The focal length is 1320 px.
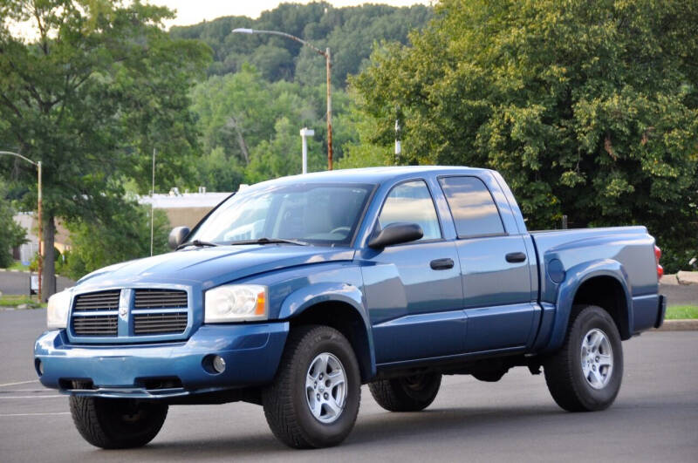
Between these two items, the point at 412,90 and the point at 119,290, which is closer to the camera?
the point at 119,290

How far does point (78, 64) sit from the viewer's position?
71.4 m

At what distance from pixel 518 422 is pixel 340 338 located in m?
2.30

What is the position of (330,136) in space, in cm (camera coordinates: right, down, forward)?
(-66, -334, 4616)

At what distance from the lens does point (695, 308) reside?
26906 mm

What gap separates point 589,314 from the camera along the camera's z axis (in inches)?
458

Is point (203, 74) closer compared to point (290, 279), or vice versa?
point (290, 279)

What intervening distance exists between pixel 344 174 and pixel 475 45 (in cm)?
4430

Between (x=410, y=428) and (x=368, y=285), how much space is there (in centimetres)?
170

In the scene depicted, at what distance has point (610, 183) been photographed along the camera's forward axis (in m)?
48.6

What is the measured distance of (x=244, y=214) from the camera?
10.6 meters

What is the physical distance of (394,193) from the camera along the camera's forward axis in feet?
33.9

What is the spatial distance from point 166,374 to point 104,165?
65.6m

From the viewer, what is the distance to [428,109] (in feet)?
174

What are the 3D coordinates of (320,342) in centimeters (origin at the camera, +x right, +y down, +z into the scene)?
(-20, 77, 913)

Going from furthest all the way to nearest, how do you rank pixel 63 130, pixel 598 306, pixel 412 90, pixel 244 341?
pixel 63 130, pixel 412 90, pixel 598 306, pixel 244 341

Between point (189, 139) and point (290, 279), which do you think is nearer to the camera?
point (290, 279)

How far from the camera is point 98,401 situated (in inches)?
382

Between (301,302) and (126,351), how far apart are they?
1.22 meters

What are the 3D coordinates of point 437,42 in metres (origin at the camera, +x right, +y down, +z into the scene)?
(3.68, -7.87, 54.72)

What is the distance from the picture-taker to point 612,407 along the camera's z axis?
11.9 metres

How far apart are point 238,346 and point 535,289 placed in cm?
336

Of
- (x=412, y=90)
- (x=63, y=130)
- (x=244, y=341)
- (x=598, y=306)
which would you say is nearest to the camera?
(x=244, y=341)
